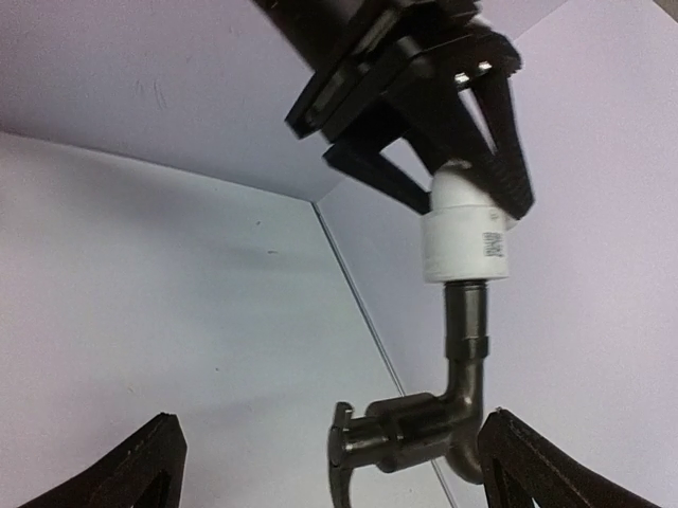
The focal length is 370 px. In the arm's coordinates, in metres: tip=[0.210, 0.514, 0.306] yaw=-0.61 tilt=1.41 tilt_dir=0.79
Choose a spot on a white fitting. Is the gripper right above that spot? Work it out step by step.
White fitting: pixel (464, 227)
Where the gripper would land: (96, 496)
Error right in the image ≈ 0.021 m
Error up in the image ≈ 0.072 m
Image right, in the arm's axes = (cos(yaw), sin(yaw)) = (cos(-0.61), sin(-0.61)) = (0.820, -0.573)
Image up, in the arm's axes = (-sin(yaw), cos(yaw)) = (0.573, 0.820)
Move = error right × image right + error up × image up = 0.021 × (0.820, -0.573) + 0.072 × (0.573, 0.820) = (0.058, 0.047) m
New position = tip + move = (0.210, 0.514) + (0.058, 0.047) = (0.268, 0.561) m
Distance to move = √(0.058² + 0.047²) = 0.075 m
Lined up (within 0.02 m)? 0.075 ≥ 0.02, so no
